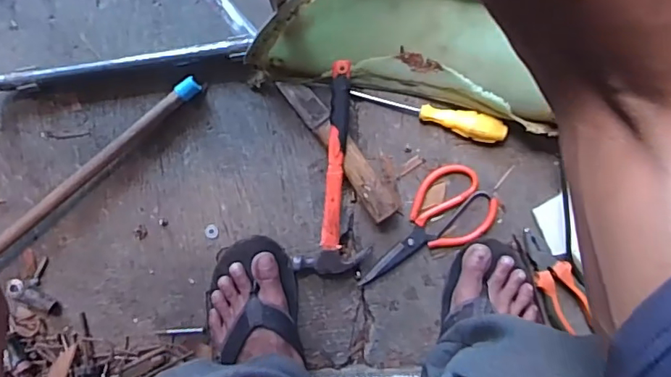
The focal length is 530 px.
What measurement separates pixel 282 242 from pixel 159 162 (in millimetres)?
189

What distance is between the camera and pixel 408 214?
26.54 inches

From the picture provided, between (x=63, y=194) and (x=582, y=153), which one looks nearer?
(x=582, y=153)

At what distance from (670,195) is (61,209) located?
2.249ft

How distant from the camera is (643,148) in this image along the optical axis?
181 mm

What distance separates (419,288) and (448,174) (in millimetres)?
153

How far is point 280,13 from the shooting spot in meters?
0.552

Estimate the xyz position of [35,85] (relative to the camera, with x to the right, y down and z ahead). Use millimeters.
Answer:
(-370, -128, 650)

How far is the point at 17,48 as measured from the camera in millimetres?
665

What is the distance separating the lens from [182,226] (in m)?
0.683

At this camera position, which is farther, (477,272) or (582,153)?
(477,272)

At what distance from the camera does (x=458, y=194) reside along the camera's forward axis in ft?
2.195

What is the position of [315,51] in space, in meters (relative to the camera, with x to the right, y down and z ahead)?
(-0.023, -0.159, 0.610)

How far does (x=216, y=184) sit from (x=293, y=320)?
0.200 metres

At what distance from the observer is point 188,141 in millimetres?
675

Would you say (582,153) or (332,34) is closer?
(582,153)

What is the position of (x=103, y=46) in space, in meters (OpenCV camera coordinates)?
(-0.292, -0.179, 0.665)

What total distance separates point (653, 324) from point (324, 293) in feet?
1.791

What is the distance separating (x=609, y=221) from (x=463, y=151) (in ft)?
1.601

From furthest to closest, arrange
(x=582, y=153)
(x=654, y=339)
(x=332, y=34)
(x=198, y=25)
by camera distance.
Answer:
(x=198, y=25) → (x=332, y=34) → (x=582, y=153) → (x=654, y=339)

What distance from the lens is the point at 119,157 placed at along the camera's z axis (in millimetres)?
676

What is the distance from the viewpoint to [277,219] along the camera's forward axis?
0.678 meters

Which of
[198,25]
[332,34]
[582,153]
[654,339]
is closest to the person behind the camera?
[654,339]
